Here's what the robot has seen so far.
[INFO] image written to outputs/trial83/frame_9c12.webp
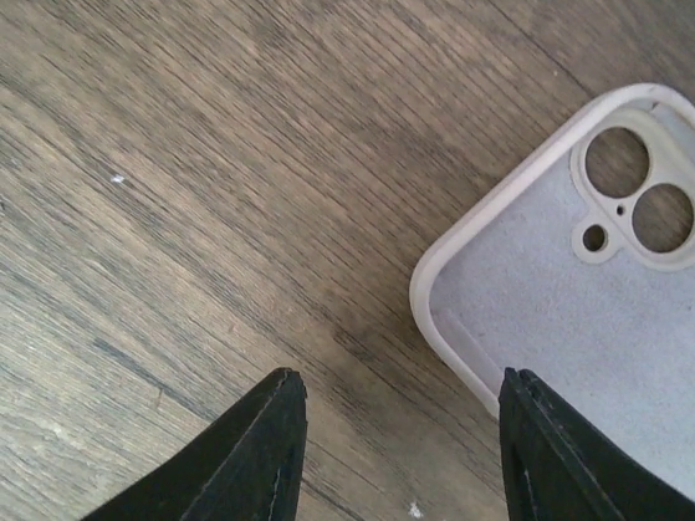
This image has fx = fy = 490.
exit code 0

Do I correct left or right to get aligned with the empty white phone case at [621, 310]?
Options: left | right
right
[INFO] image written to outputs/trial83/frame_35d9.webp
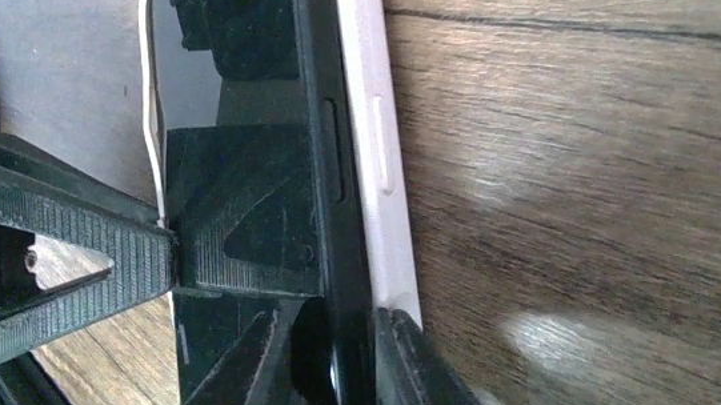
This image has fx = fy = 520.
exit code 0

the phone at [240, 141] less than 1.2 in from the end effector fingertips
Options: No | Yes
No
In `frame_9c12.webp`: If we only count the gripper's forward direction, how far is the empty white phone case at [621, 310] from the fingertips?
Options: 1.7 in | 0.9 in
0.9 in
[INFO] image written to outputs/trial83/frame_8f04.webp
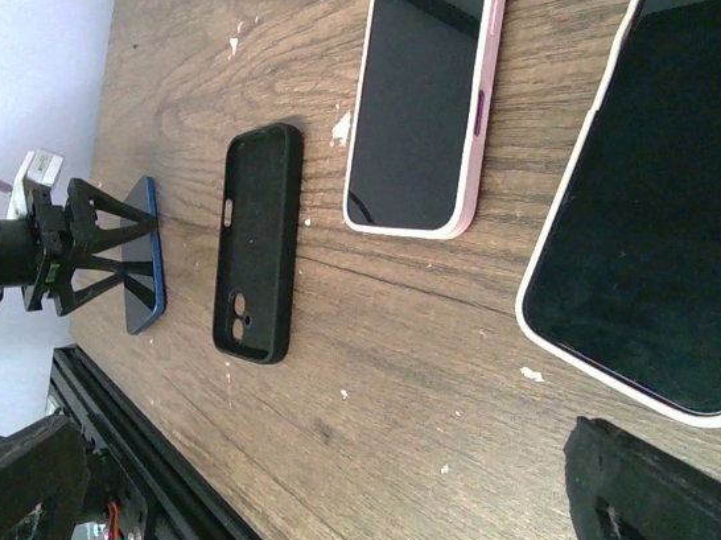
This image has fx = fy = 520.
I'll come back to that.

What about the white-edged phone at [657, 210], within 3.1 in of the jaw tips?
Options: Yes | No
No
